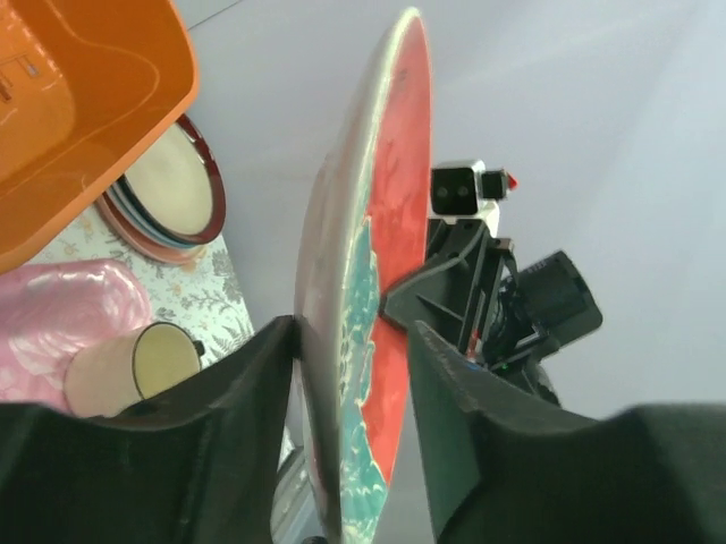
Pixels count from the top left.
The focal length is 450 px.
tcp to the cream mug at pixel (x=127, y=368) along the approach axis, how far 9.2 cm
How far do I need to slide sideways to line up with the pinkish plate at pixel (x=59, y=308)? 25.9 cm to the left
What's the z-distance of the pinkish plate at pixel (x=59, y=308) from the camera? 38.8 cm
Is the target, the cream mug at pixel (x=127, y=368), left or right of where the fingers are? left
